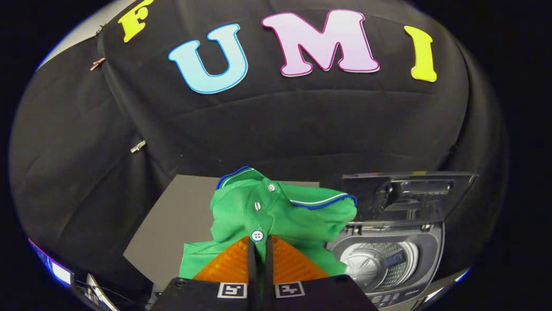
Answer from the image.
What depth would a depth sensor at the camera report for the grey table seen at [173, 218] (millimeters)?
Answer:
316 millimetres
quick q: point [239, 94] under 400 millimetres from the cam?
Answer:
No
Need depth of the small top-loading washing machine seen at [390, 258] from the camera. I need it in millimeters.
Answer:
469 millimetres
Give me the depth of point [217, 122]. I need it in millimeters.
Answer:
775 millimetres
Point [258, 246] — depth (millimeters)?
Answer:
115 millimetres
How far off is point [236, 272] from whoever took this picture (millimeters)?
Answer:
76 millimetres
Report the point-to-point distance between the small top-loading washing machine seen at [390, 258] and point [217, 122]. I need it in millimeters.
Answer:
1059 millimetres
